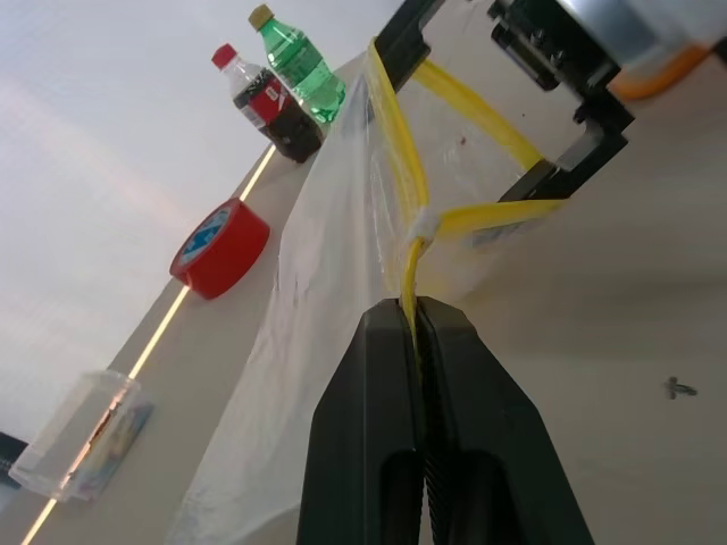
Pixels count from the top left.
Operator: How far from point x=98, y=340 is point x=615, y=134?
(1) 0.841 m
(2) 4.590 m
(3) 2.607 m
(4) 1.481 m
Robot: 1
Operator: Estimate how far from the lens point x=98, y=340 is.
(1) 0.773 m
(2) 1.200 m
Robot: 1
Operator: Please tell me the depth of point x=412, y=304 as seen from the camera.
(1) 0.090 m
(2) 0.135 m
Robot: 1
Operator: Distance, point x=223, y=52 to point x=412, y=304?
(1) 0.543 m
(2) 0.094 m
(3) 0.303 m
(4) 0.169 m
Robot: 1
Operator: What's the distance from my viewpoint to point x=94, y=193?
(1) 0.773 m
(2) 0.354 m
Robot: 1
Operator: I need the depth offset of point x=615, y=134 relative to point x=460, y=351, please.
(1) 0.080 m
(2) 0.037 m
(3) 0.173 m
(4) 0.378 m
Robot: 1
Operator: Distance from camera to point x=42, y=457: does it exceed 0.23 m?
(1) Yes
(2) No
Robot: 1
